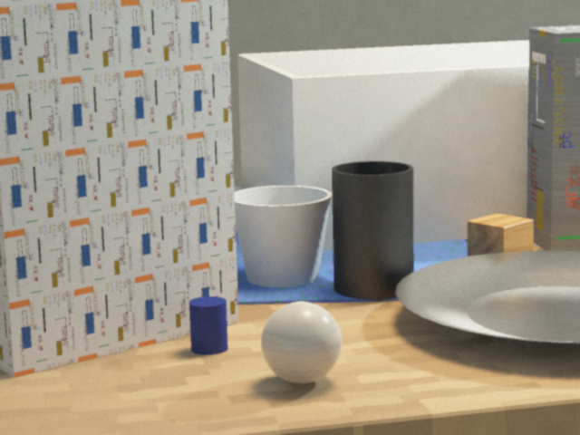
> Depth-wise, the mug at (x=372, y=227) or the point at (x=31, y=354): which comes first?
The point at (x=31, y=354)
> Is the point at (x=418, y=114) at less than 2000 millimetres from the camera? True or false?
True
> Distance from camera: which is greater, the ball at (x=301, y=343) or the point at (x=473, y=269)?
The point at (x=473, y=269)
> Let me check the distance from the mug at (x=372, y=227) to the ball at (x=301, y=343). Measure in mm.
About 231 millimetres
> What's nearer the camera in this picture, the cylinder at (x=208, y=325) or the point at (x=310, y=226)?
The cylinder at (x=208, y=325)
